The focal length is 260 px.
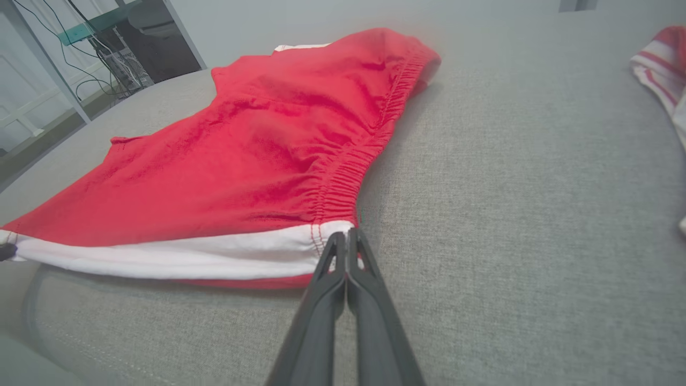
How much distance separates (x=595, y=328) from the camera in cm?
9.4

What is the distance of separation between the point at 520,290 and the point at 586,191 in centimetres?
6.3

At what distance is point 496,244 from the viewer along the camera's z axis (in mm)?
121

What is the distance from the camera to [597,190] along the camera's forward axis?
0.123 m

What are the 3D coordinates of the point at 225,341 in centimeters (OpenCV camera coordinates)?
(-5.9, 7.7, 13.3)

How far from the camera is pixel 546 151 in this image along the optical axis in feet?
0.477

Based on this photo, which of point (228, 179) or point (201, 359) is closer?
point (201, 359)

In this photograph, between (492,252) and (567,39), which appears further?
(567,39)

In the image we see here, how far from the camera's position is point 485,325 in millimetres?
105

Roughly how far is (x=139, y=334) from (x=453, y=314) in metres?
0.172

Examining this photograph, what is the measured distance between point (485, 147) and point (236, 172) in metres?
0.167

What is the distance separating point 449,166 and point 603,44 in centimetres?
21.3

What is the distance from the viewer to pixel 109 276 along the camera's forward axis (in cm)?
17.6

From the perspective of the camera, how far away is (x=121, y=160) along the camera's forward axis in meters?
0.232

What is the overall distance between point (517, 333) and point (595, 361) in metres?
0.026

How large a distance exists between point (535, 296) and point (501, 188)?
0.182ft

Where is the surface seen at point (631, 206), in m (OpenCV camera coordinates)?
(0.133, 0.007, 0.114)

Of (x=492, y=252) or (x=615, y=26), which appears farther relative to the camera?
(x=615, y=26)

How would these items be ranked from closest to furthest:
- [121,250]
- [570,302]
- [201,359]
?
[570,302] < [201,359] < [121,250]

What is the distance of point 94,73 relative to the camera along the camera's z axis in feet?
4.203

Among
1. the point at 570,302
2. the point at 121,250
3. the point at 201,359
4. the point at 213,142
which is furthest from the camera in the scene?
the point at 213,142

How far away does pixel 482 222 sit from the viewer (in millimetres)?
129

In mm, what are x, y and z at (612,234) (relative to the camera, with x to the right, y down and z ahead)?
(119, 19, 110)
